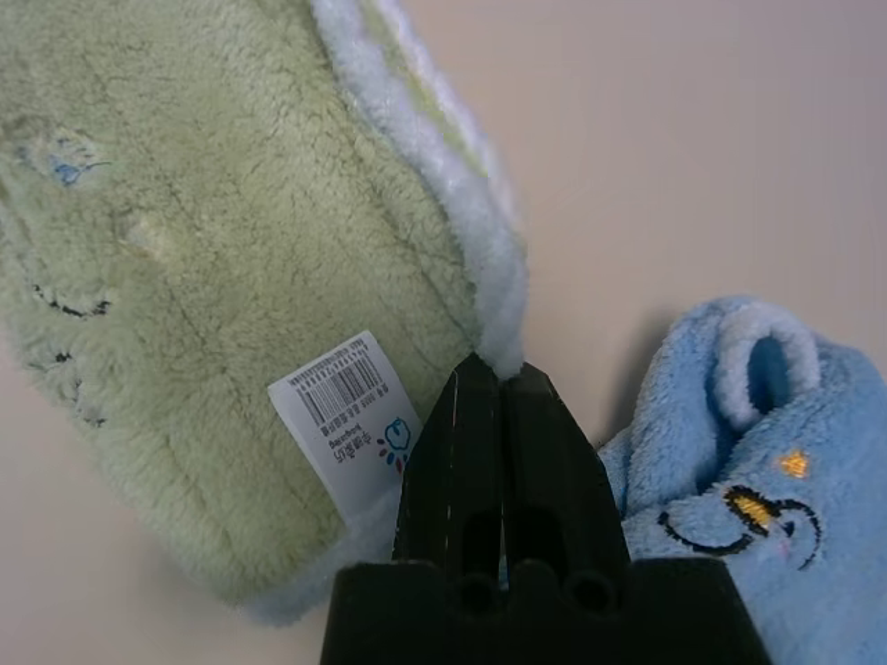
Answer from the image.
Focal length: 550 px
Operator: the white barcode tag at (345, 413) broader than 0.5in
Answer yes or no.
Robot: Yes
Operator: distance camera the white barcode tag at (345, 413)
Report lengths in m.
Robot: 0.125m
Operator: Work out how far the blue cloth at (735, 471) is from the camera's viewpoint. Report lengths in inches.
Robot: 4.8in
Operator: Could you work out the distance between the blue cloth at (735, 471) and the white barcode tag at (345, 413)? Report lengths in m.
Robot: 0.089m
